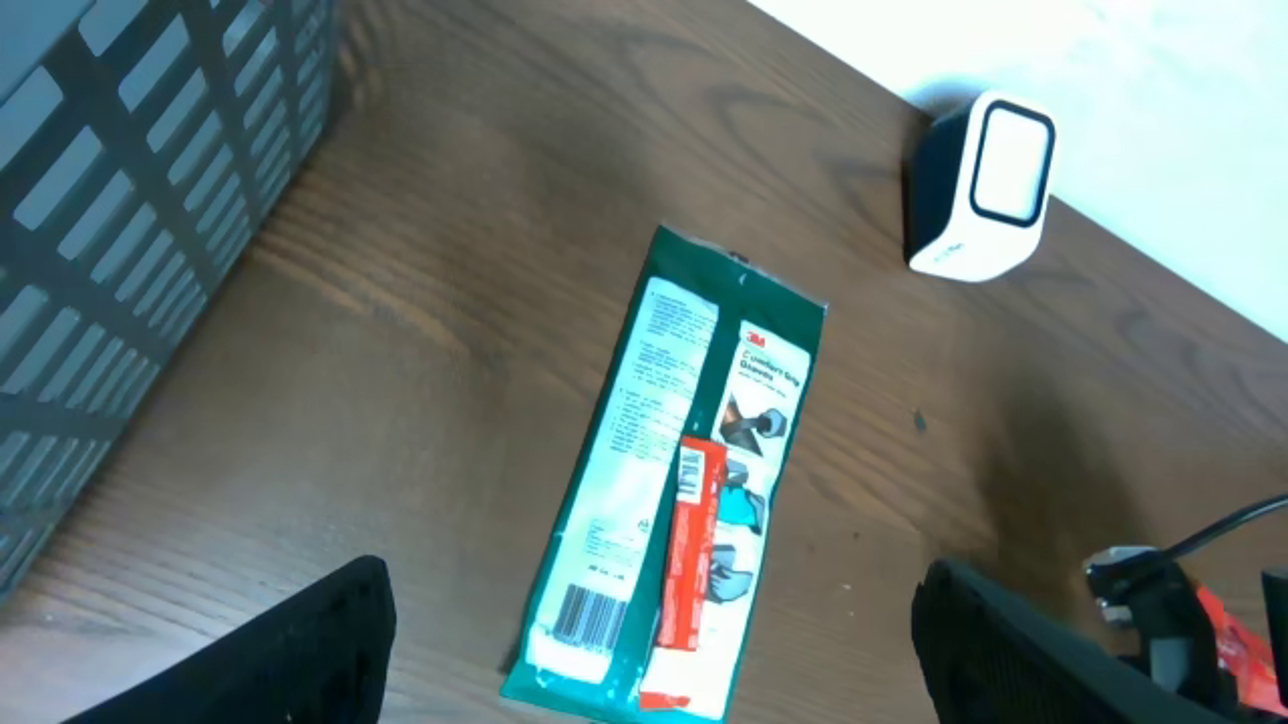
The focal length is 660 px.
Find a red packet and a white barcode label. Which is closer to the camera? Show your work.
Red packet: at (699, 473), depth ≈ 40.4 cm
White barcode label: at (592, 612), depth ≈ 36.7 cm
Comparison: 36.7 < 40.4
Answer: white barcode label
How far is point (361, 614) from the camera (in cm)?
8.8
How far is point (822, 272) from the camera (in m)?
0.487
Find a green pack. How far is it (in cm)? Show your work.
Pixel: (721, 332)
Edge pixels: (579, 460), (767, 518)
Span in pixels = √((767 - 579)² + (518 - 460)²) = 197 px
Real span ≈ 12.7 cm
Distance = focal length × real span / span in pixels = 660 × 12.7 / 197 = 42.5 cm
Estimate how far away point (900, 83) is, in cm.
54.5
